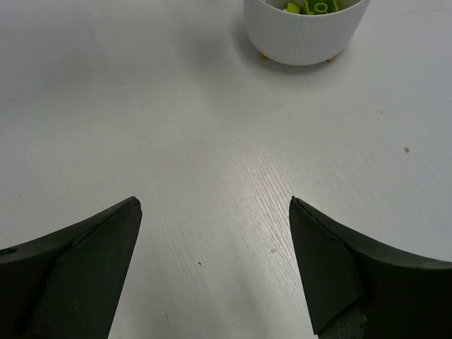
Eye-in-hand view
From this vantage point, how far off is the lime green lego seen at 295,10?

12.2 inches

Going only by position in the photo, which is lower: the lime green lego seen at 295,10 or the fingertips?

The fingertips

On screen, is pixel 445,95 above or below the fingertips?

Above

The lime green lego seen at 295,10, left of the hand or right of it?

Right

